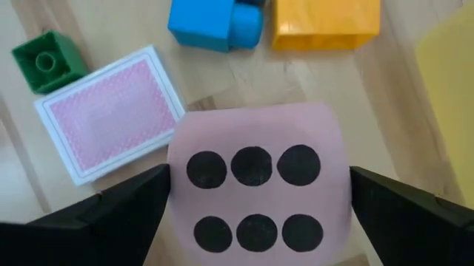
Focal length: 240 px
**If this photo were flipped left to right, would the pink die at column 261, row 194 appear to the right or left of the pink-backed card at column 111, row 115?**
left

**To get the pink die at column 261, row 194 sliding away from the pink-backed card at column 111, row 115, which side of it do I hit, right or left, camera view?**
left

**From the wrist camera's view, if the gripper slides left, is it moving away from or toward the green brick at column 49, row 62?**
toward

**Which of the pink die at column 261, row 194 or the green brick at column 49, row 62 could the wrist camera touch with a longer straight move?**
the green brick

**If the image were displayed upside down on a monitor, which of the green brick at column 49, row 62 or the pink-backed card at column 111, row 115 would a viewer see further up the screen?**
the pink-backed card

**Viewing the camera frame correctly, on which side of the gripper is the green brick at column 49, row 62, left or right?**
left

